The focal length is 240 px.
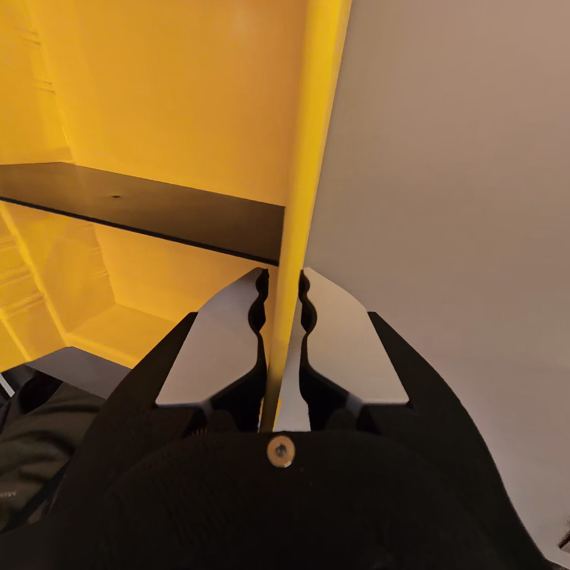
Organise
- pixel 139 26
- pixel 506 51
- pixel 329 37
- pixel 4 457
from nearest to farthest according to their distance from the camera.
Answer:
1. pixel 329 37
2. pixel 506 51
3. pixel 139 26
4. pixel 4 457

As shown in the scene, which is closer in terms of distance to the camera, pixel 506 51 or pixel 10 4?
pixel 506 51

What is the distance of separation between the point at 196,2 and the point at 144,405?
179 millimetres

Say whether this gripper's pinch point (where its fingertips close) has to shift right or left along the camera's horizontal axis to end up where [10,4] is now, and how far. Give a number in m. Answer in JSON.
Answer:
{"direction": "left", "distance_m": 0.150}

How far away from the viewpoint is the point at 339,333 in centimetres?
8.5

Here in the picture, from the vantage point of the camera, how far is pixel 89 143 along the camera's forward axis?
6.54 inches

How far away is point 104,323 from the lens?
21.6cm

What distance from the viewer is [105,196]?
13.3 cm

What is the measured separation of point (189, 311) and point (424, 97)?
20.9cm

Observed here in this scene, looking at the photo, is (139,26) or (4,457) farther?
(4,457)

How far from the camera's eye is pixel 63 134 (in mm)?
166

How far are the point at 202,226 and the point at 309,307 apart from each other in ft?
0.21

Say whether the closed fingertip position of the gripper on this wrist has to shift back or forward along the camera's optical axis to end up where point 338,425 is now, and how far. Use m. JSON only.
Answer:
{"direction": "back", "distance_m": 0.087}

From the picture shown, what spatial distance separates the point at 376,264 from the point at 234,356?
0.11 metres

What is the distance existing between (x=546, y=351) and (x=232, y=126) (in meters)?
0.23

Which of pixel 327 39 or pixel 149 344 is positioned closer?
pixel 327 39

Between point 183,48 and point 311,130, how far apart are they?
0.407ft

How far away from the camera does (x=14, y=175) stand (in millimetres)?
141

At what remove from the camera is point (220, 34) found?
12.0 cm

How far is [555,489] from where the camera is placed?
7.67 inches

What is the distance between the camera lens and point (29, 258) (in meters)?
0.17

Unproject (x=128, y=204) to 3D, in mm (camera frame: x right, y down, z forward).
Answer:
(-84, -43, 128)

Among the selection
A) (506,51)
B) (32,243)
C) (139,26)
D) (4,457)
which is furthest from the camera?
(4,457)

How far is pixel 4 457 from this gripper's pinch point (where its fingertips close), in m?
0.47

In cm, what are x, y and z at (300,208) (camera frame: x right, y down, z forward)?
(0.5, -2.3, 7.2)

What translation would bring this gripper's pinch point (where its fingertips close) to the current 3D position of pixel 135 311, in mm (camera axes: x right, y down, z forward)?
(-140, 32, 81)

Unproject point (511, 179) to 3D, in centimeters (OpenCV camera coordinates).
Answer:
(10.8, -5.0, 11.4)
